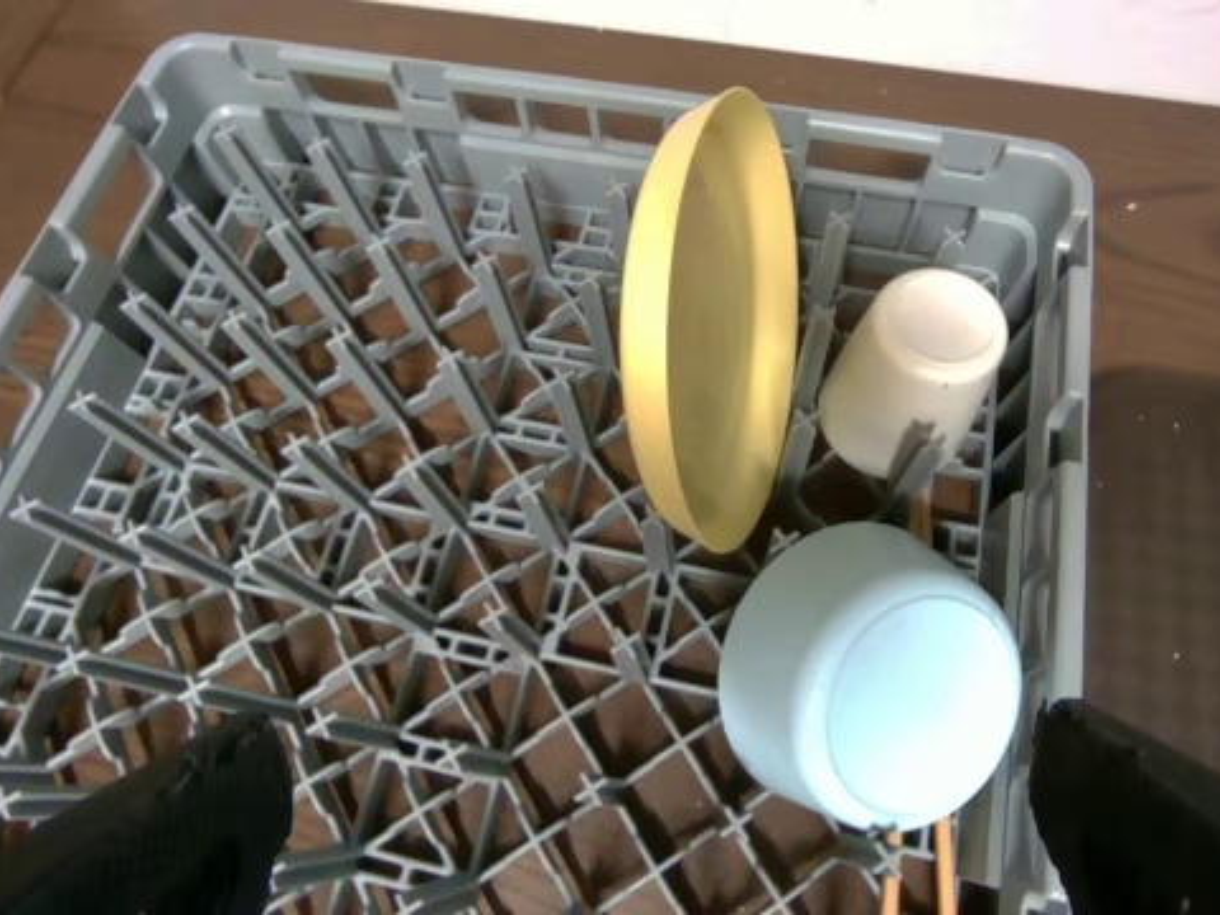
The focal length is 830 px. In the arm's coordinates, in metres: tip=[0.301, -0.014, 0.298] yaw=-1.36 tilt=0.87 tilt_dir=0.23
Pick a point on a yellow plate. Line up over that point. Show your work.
Yellow plate: pixel (707, 283)
Going straight down, the gripper lands at: (657, 805)
Error right in the picture ≈ 0.022 m
Error up in the picture ≈ 0.215 m
Picture right, in the arm's axes = (cos(yaw), sin(yaw)) = (cos(-1.36), sin(-1.36)) = (0.209, -0.978)
Picture up, in the arm's axes = (-sin(yaw), cos(yaw)) = (0.978, 0.209)
Move = error right * picture right + error up * picture up = 0.022 * (0.209, -0.978) + 0.215 * (0.978, 0.209) = (0.215, 0.023) m
Goal = tip + move = (0.301, -0.014) + (0.215, 0.023) = (0.516, 0.009) m
Distance to move = sqrt(0.215^2 + 0.023^2) = 0.216 m
Lined up to begin with (within 0.02 m)? 0.216 >= 0.02, so no
